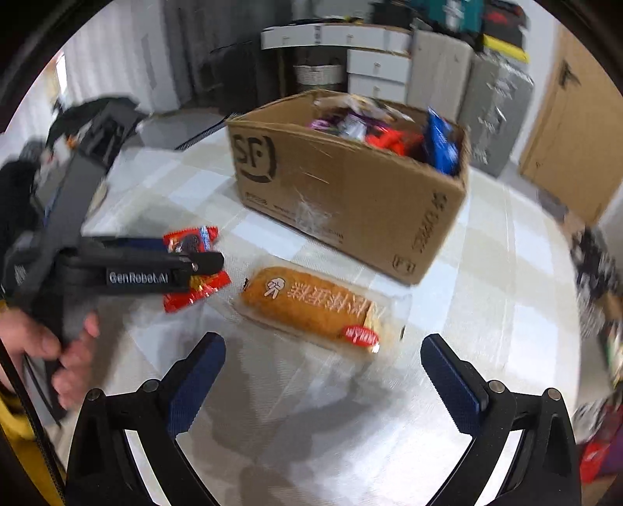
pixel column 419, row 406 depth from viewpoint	14 centimeters
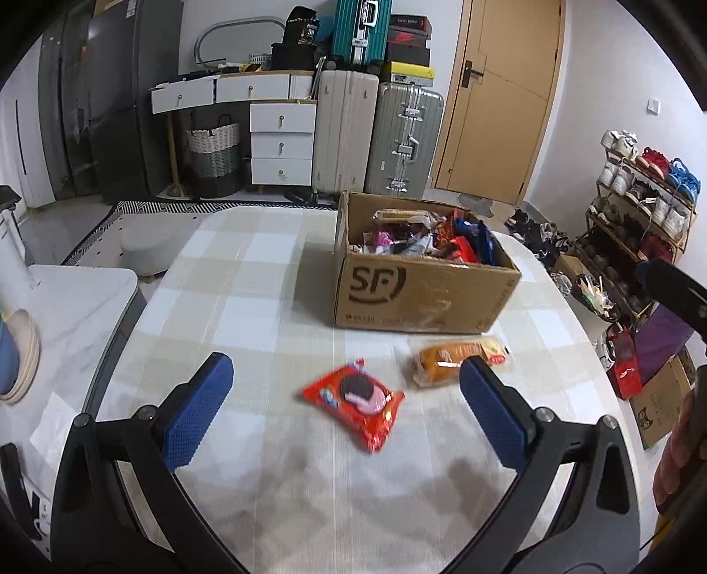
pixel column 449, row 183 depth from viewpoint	201 centimeters
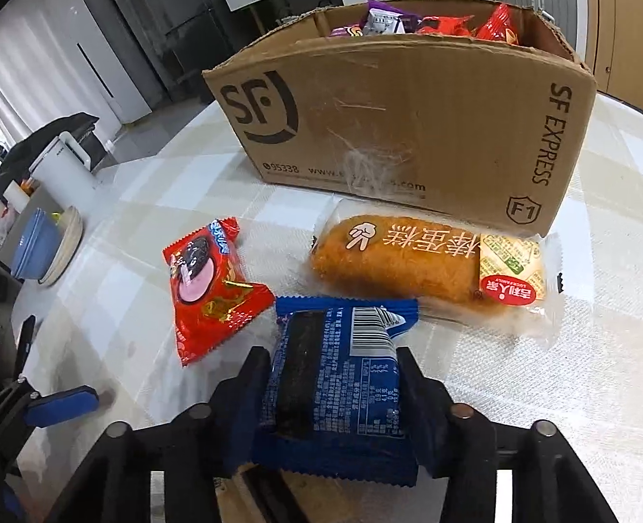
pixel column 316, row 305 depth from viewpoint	13 centimeters
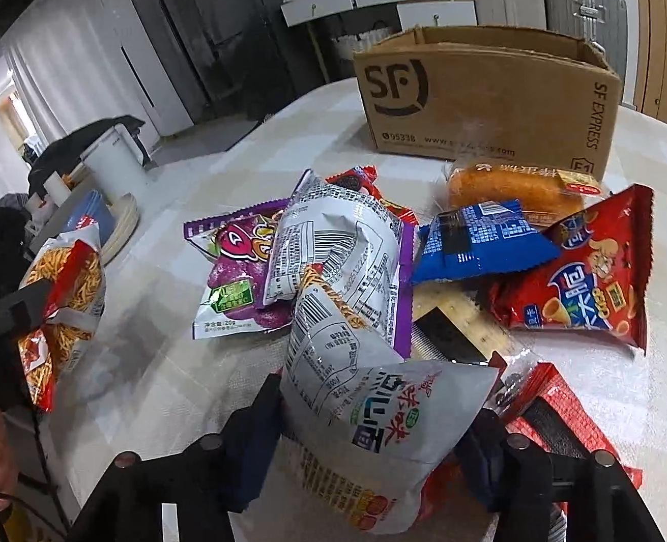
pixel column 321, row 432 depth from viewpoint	9 centimeters
